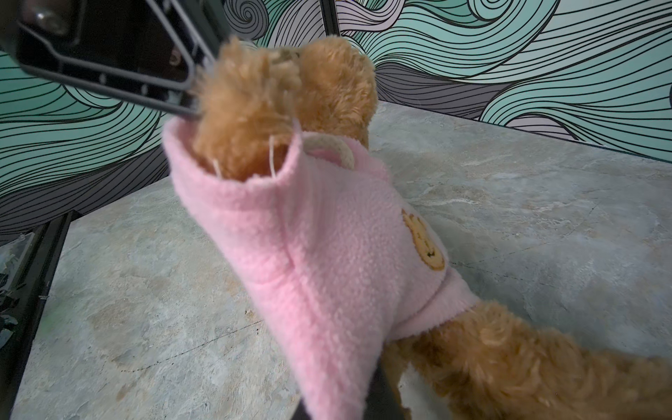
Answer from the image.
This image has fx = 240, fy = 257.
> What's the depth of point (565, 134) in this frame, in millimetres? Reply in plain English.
Measured from the camera, point (565, 134) is 397 mm away.
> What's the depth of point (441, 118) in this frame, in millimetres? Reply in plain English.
Measured from the camera, point (441, 118) is 493 mm away.
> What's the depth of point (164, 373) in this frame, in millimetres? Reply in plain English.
Measured from the camera, point (164, 373) is 227 mm away.
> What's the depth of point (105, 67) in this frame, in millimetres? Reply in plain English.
Measured from the camera, point (105, 67) is 78 mm away.
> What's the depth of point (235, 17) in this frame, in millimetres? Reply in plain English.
Measured from the camera, point (235, 17) is 549 mm away.
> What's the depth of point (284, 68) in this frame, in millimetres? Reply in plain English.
Measured from the camera, point (284, 68) is 63 mm away.
